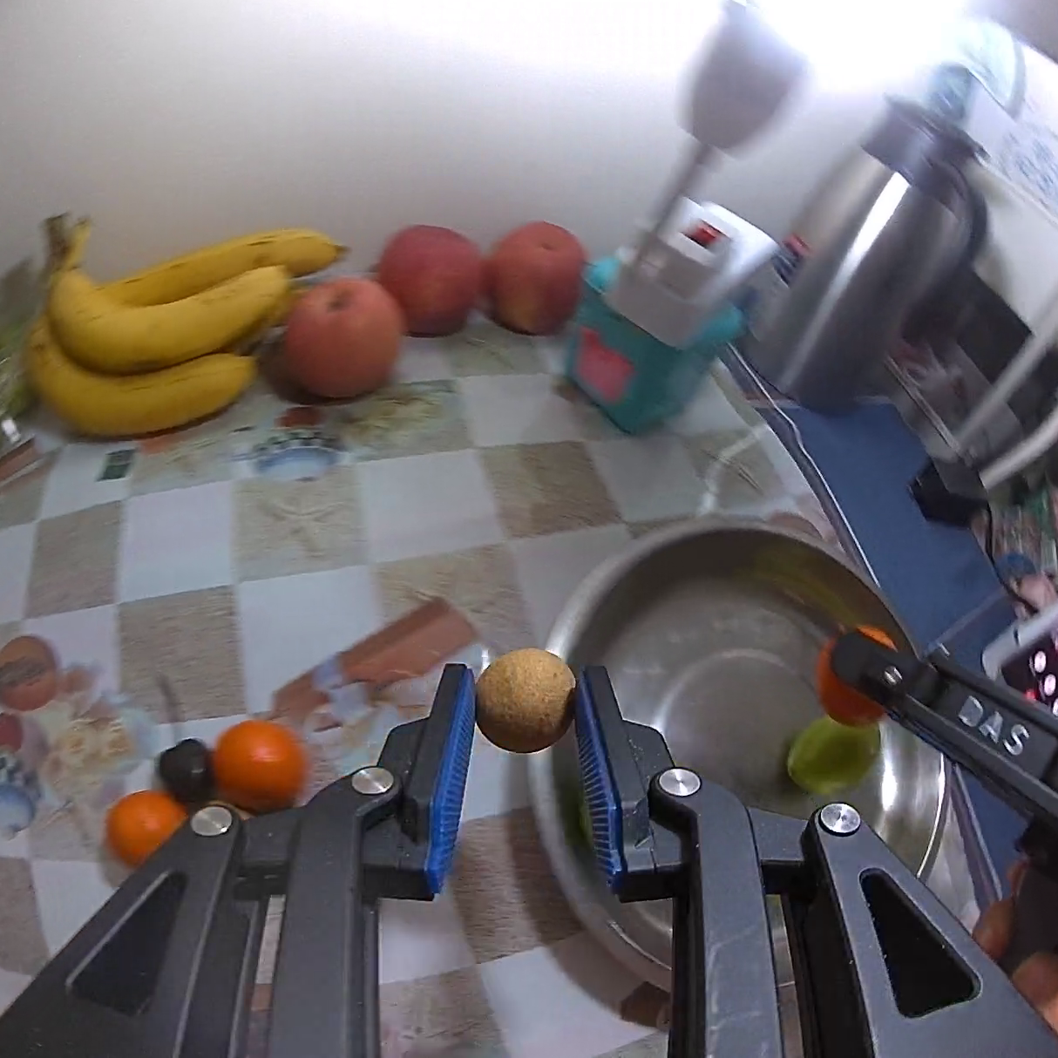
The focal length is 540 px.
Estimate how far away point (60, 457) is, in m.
0.242
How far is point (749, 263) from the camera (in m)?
0.246
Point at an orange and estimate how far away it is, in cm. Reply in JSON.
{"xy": [259, 756], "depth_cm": 16.4}
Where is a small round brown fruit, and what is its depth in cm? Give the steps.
Location: (525, 689)
Edges: (525, 648), (525, 752)
Apparent size = 752 − 648 = 104 px
Real size ≈ 2.5 cm
Depth = focal length × real size ÷ apparent size = 540 × 2.5 ÷ 104 = 13.0 cm
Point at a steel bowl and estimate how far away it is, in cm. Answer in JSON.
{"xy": [709, 623], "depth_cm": 26.3}
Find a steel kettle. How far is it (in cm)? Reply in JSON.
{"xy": [893, 226], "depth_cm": 26.2}
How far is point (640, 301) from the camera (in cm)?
23.8
